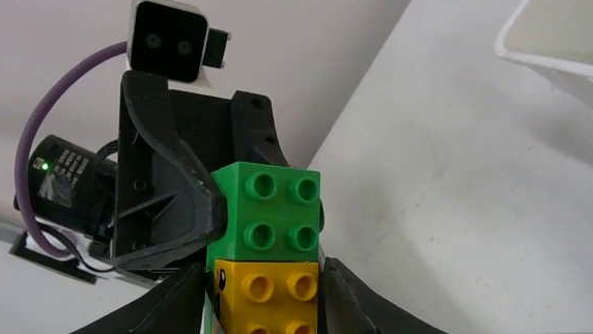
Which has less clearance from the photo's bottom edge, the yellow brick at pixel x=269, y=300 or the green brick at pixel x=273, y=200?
The yellow brick.

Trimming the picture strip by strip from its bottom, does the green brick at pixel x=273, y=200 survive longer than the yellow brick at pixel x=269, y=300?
Yes.

